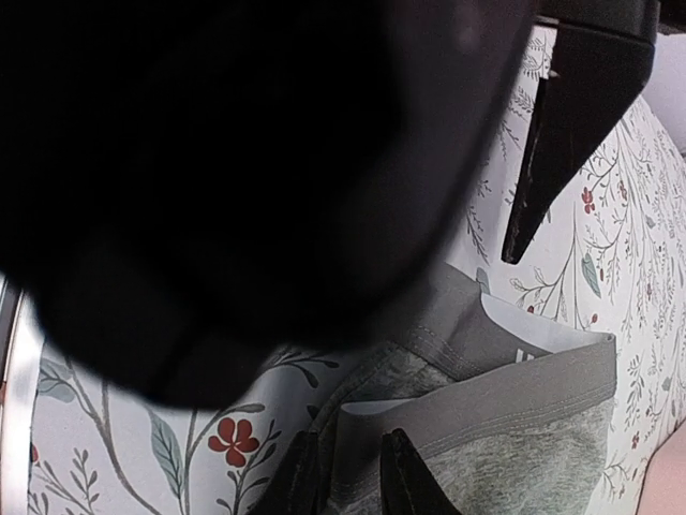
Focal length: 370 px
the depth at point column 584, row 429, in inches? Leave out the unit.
5.2
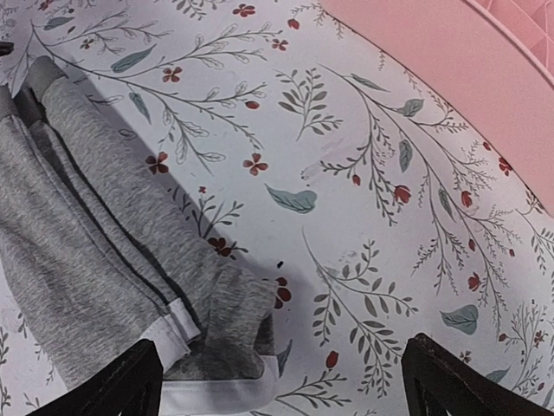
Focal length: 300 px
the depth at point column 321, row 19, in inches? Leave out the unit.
7.7
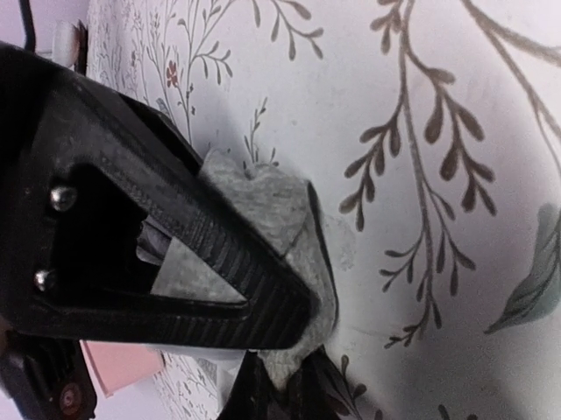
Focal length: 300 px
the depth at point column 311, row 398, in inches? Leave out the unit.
2.4
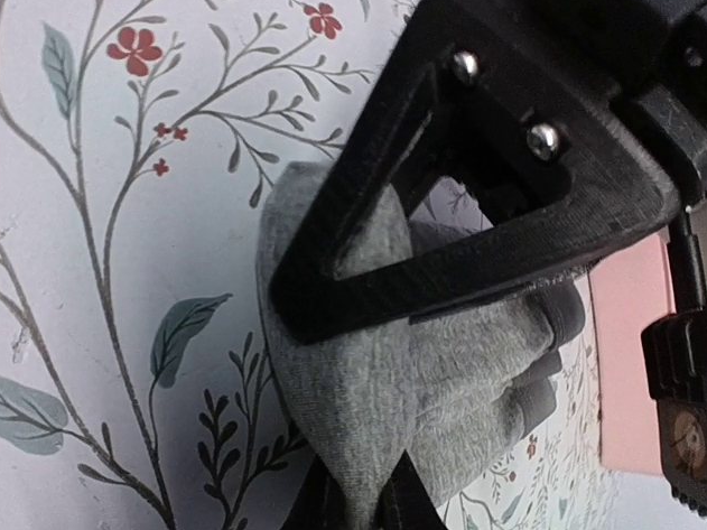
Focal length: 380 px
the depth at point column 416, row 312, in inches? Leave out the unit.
2.8
